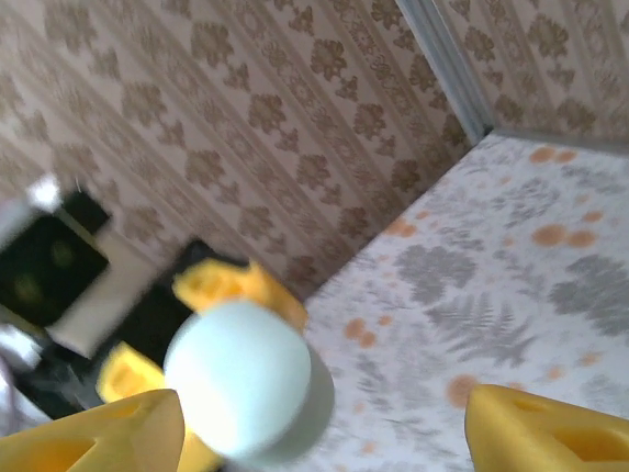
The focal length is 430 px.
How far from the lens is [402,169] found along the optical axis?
859 mm

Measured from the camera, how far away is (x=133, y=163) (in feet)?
2.274

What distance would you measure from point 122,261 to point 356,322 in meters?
0.509

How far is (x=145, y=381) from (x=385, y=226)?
2.502 feet

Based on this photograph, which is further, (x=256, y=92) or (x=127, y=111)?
(x=256, y=92)

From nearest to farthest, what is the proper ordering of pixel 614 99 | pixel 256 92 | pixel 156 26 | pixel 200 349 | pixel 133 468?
pixel 133 468 < pixel 200 349 < pixel 614 99 < pixel 156 26 < pixel 256 92

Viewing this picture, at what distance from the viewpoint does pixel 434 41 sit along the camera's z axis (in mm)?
773

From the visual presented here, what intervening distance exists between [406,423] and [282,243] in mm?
422

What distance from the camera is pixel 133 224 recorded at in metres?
0.723

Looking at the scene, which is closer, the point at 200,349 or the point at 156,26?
the point at 200,349

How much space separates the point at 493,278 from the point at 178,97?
546mm

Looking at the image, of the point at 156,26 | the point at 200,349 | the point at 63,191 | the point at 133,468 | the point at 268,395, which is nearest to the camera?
the point at 133,468

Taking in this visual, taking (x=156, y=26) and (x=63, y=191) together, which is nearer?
(x=63, y=191)

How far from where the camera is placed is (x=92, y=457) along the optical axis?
0.064 m

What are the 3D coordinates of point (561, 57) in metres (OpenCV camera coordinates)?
(0.351, -0.253, 0.603)

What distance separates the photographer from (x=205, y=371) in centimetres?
12.8

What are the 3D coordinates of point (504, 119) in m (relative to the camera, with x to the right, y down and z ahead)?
(0.365, -0.225, 0.819)

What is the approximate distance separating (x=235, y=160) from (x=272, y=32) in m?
0.217

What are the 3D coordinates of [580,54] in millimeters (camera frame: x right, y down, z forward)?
(359, -245, 573)

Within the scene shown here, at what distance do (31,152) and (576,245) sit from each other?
2.526 feet

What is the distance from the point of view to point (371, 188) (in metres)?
0.851

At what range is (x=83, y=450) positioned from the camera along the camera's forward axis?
0.232 feet

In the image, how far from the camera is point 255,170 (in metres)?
0.763
